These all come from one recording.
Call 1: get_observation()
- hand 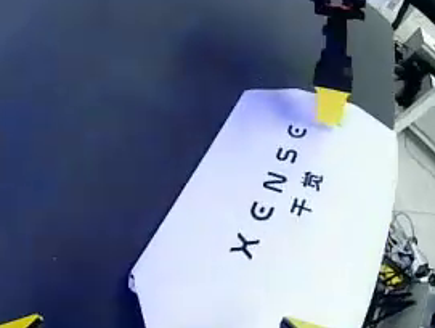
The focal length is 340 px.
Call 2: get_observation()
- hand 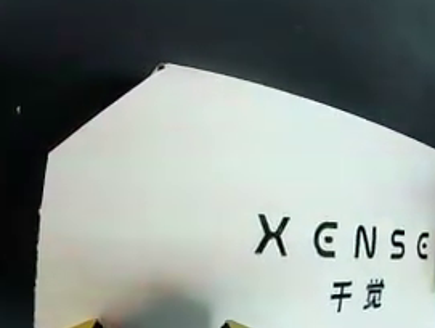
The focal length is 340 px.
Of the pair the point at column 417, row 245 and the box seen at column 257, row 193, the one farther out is the point at column 417, row 245.
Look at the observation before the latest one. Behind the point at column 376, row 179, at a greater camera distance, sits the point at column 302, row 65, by 17.0 cm.
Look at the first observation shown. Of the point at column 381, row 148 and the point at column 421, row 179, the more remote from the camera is the point at column 421, row 179.
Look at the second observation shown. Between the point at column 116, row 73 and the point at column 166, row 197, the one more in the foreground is the point at column 166, row 197.
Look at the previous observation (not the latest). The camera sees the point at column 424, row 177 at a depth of 164.3 cm.
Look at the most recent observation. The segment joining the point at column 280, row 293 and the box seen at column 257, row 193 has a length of 4.3 cm.
